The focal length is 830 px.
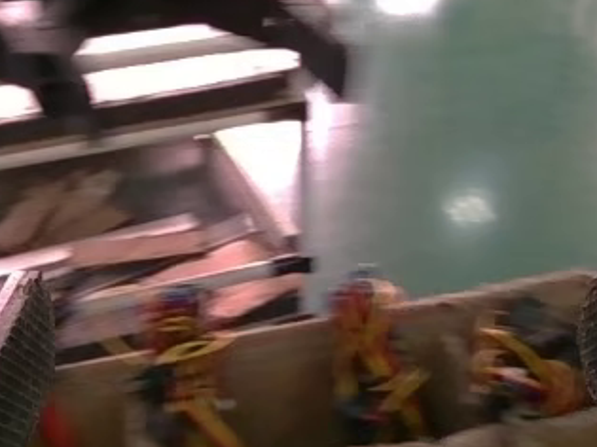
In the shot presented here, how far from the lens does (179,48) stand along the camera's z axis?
43.32 inches

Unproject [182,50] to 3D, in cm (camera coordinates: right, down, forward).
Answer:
(-15.5, -23.0, 110.4)

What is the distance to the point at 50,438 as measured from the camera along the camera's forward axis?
0.434 m

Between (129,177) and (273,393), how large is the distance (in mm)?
1312

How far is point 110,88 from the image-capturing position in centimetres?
114.0

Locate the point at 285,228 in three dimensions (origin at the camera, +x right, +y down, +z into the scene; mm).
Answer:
(-25, 9, 1417)

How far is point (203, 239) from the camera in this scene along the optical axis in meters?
1.518

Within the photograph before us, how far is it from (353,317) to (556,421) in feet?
0.386

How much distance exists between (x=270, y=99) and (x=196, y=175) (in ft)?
1.900

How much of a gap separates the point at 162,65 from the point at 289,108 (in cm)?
19.5

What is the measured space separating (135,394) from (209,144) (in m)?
1.454

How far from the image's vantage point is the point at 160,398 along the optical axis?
0.417 m

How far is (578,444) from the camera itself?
43.3 cm

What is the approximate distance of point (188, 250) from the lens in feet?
4.865

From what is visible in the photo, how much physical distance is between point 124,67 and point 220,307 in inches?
17.14

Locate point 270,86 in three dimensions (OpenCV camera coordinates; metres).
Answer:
(-0.042, -0.195, 1.186)

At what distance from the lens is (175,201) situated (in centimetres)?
164.2

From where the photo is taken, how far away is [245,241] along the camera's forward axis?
1508mm
